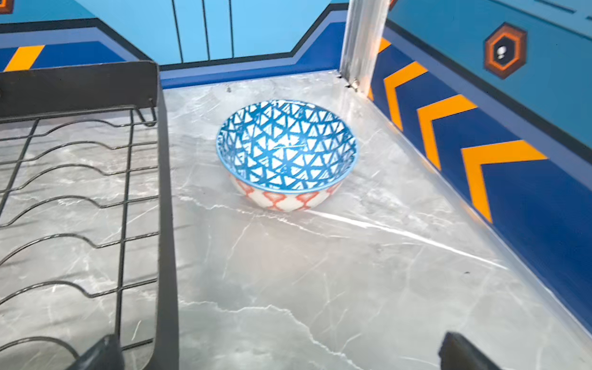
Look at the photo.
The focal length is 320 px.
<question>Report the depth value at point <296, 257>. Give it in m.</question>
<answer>0.257 m.</answer>
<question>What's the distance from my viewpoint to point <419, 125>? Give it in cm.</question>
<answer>43.3 cm.</answer>
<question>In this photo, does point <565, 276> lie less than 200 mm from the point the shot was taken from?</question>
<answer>No.</answer>
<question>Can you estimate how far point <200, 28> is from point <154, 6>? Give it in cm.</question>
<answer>6.1 cm.</answer>
